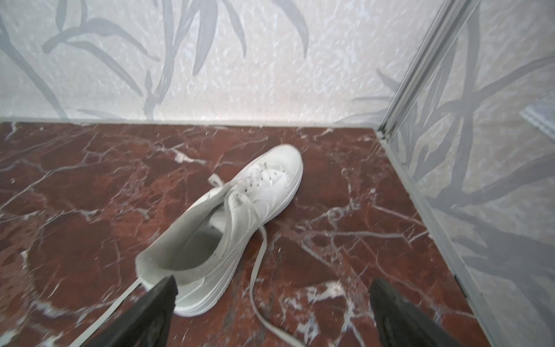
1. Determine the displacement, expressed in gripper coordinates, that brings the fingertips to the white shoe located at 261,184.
left: 1.0 cm, down: 4.2 cm, forward: 16.7 cm
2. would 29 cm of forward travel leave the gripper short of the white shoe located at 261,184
no
